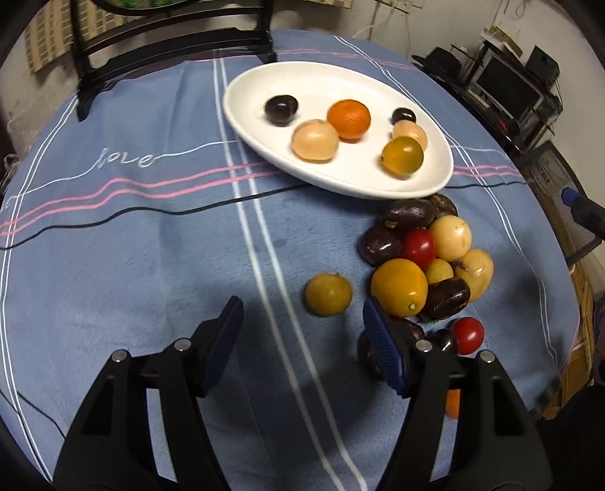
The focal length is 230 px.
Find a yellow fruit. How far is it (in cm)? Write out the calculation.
Position in the image: (328, 295)
Endpoints: (303, 294), (353, 294)
Apparent size = 353 - 303 = 50 px
True size: about 3.0 cm
Distance = focal length * true size / apparent size = 230 * 3.0 / 50 = 13.8 cm
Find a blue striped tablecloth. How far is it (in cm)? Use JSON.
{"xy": [132, 246], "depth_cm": 13.5}
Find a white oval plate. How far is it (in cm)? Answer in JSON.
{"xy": [434, 177], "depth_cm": 19.7}
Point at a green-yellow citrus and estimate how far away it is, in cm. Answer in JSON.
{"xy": [401, 156], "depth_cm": 18.5}
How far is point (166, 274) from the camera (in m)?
0.134
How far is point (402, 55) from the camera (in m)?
0.945
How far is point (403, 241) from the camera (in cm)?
15.9
